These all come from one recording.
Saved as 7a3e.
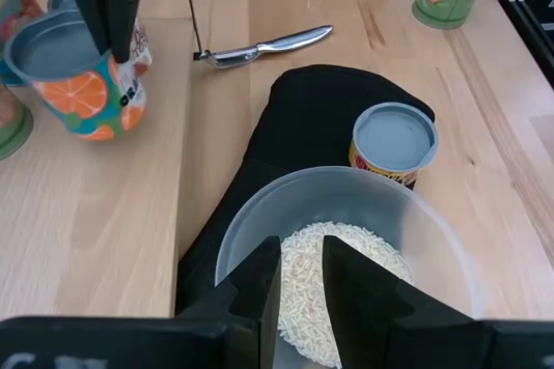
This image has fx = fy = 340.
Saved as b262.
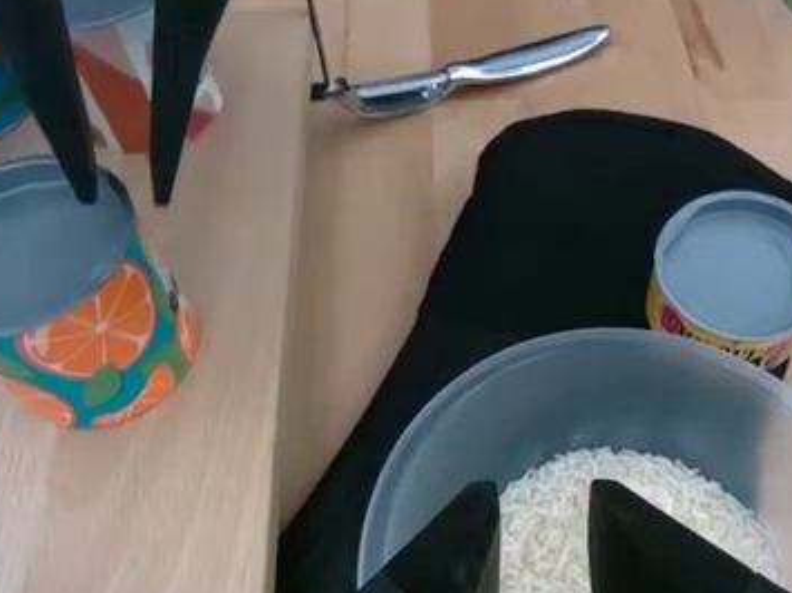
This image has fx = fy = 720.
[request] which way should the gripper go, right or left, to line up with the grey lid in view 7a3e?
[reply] Right.
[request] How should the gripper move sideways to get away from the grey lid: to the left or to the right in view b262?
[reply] Left.
